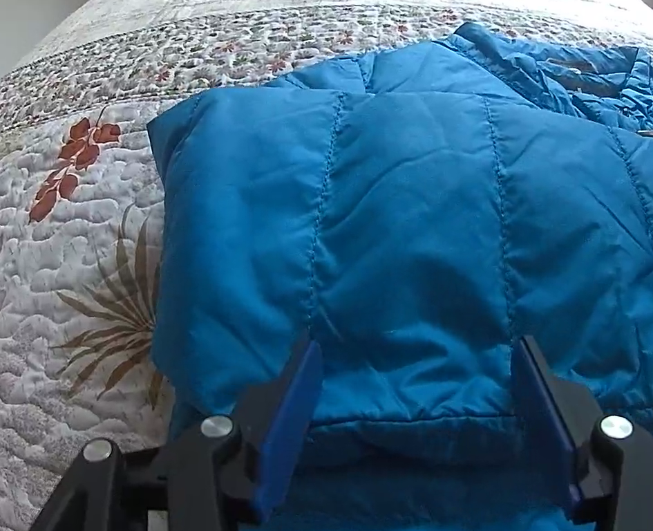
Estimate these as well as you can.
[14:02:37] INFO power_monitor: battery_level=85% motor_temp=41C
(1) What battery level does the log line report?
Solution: The log line reports a battery level of 85%.
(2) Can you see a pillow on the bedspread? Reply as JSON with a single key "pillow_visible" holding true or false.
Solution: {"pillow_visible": false}
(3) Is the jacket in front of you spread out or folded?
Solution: Folded up
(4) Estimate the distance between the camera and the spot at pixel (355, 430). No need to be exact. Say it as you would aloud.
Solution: Eleven centimetres
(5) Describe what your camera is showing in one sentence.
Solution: A blue quilted jacket lies folded on a pale bedspread with leaf and flower patterns, with the two dark gripper fingers reaching in from the bottom of the view.
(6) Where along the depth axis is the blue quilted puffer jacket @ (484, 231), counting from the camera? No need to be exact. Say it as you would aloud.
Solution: Thirteen centimetres
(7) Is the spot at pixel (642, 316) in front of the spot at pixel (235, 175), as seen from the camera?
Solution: Yes
